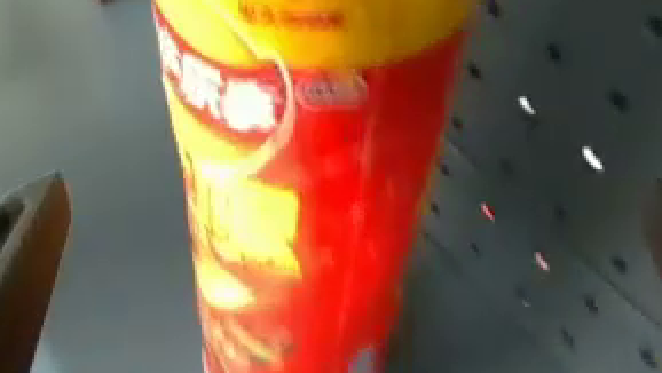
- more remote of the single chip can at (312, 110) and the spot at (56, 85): the spot at (56, 85)
